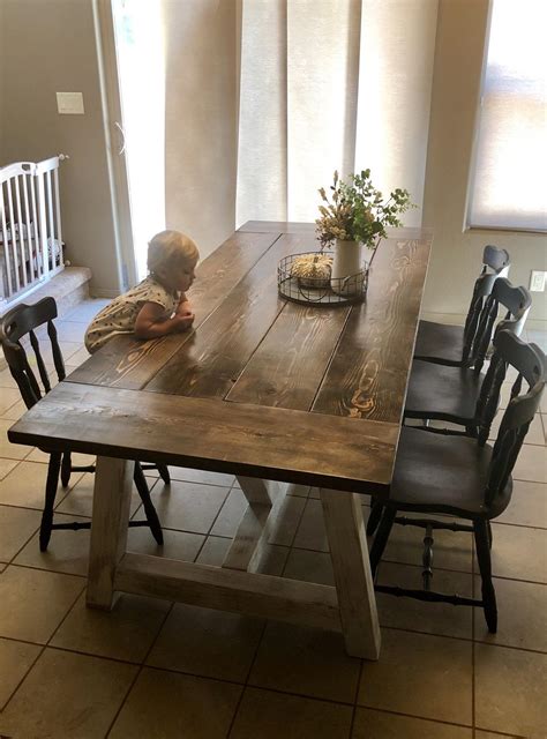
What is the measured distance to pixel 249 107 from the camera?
395 cm

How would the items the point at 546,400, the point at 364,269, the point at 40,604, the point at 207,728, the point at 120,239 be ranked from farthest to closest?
the point at 120,239 > the point at 546,400 > the point at 364,269 > the point at 40,604 > the point at 207,728

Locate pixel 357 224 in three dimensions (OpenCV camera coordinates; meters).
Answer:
(0.28, -0.48, 2.36)

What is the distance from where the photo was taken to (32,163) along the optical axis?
4.08 m

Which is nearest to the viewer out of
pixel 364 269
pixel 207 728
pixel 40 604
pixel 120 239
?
pixel 207 728

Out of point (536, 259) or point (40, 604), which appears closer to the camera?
point (40, 604)

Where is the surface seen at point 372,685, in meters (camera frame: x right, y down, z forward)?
(0.26, 0.84, 1.89)

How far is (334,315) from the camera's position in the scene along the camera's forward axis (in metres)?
2.34

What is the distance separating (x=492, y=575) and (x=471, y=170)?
7.92ft

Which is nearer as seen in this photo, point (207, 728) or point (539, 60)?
point (207, 728)

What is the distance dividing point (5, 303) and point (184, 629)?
2353 mm

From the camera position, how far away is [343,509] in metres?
1.80

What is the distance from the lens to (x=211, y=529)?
8.23ft

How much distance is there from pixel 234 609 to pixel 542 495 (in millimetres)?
1335

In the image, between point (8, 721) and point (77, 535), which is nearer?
point (8, 721)

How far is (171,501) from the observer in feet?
8.74

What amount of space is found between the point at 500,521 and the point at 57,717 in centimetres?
159

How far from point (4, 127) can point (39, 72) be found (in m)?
0.42

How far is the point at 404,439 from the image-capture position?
223 centimetres

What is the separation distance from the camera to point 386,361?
2010mm

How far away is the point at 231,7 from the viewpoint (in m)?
3.89

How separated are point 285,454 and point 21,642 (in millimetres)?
1073

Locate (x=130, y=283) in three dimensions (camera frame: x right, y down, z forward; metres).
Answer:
(-0.96, -0.58, 4.75)
